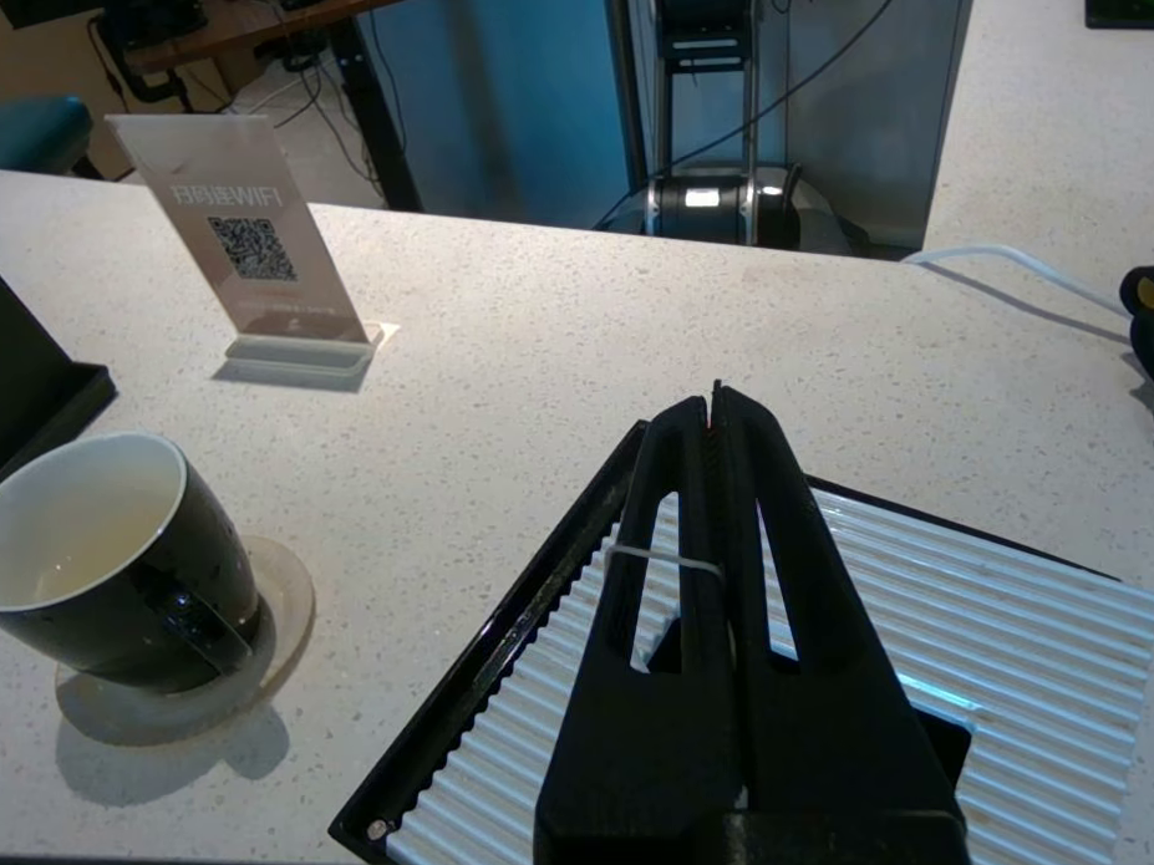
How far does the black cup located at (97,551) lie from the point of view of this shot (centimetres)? 35.4 cm
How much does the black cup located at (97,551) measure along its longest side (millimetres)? 117 mm
